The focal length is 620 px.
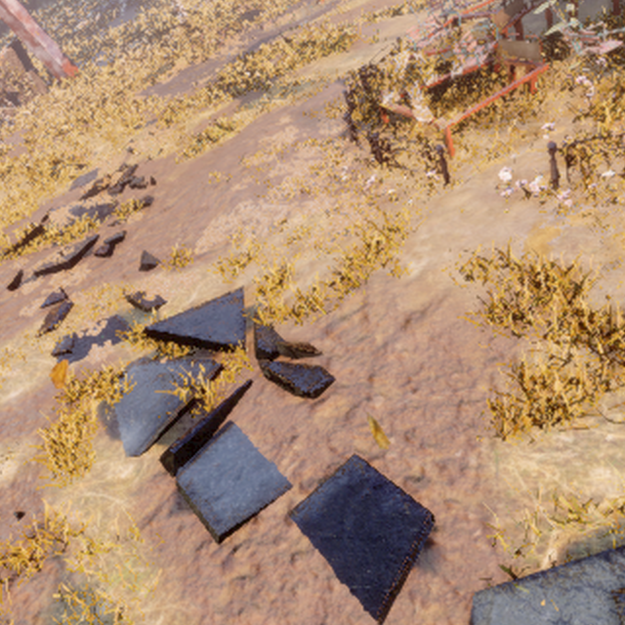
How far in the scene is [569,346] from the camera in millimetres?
7136

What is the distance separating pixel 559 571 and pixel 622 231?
502cm

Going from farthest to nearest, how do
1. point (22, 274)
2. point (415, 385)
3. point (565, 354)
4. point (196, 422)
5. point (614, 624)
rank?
point (22, 274) > point (196, 422) > point (415, 385) > point (565, 354) > point (614, 624)

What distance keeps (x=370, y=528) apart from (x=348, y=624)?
1.01 metres

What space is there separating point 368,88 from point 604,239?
10.8m

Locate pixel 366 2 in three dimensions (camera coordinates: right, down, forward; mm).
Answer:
(2330, -14259, 30303)

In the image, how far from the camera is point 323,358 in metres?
9.14

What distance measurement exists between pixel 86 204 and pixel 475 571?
16.8 m

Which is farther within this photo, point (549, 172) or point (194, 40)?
point (194, 40)

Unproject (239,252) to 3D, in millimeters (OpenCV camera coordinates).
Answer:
(-1551, -1198, 12846)

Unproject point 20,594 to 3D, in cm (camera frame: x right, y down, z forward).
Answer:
(-354, 341, 708)

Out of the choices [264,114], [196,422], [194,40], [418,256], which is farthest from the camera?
[194,40]

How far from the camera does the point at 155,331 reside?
1029 cm

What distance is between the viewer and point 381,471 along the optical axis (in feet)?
23.1

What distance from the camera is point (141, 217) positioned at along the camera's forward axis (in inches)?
663

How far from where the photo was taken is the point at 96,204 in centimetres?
1899

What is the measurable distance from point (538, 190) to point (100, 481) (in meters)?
7.71

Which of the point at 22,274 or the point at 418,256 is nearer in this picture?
the point at 418,256

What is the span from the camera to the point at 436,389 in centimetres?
788

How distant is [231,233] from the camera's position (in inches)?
541

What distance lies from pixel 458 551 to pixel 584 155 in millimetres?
7627

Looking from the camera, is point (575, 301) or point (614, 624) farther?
point (575, 301)

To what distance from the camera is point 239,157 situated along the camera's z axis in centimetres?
1681
